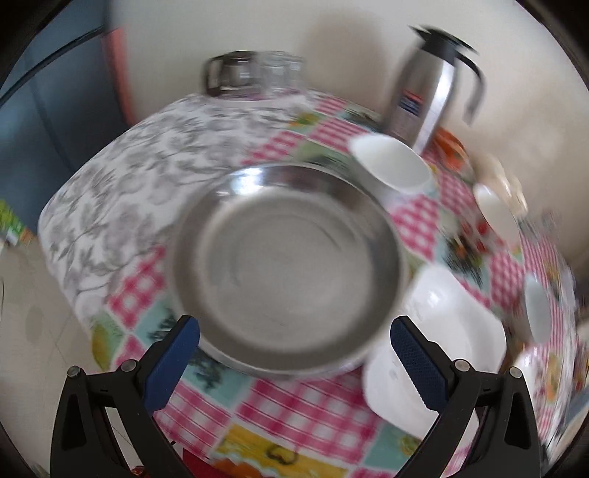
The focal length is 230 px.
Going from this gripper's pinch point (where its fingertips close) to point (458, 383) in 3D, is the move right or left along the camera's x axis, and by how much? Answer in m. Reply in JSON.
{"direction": "right", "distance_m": 0.056}

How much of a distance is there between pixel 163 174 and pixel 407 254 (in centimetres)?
35.3

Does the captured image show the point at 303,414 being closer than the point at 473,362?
Yes

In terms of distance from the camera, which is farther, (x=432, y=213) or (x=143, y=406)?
(x=432, y=213)

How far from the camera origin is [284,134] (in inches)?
13.68

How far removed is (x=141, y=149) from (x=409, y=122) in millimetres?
496

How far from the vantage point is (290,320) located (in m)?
0.199

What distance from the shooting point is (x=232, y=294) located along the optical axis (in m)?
0.205

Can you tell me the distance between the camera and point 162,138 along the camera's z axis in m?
0.330

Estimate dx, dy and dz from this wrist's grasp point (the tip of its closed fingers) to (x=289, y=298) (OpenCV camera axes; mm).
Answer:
(-3, 8, 79)

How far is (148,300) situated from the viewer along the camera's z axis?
0.186m

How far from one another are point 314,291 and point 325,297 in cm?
1.3

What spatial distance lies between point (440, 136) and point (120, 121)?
58.40 inches

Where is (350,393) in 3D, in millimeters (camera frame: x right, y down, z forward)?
(50, 124, 167)

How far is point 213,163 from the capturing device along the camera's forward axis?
29.7cm

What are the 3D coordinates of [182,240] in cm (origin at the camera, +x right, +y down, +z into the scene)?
(-10.9, -1.2, 20.1)

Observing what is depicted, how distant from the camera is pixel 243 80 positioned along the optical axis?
40.3 cm

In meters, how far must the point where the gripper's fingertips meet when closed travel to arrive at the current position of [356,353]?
0.072

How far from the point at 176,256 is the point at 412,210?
0.992 ft

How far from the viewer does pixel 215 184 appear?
23.1 cm

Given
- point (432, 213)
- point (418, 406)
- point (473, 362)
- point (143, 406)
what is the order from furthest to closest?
point (432, 213) → point (473, 362) → point (418, 406) → point (143, 406)

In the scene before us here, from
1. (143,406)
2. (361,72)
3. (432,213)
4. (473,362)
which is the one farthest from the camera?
(361,72)

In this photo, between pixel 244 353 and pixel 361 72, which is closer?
pixel 244 353

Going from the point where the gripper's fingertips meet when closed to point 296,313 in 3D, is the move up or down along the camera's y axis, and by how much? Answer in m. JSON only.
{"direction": "down", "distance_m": 0.021}

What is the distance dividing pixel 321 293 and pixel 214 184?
16.3 cm

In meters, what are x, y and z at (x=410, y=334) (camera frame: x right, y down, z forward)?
(0.051, 0.035, 0.084)

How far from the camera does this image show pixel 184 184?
0.894 feet
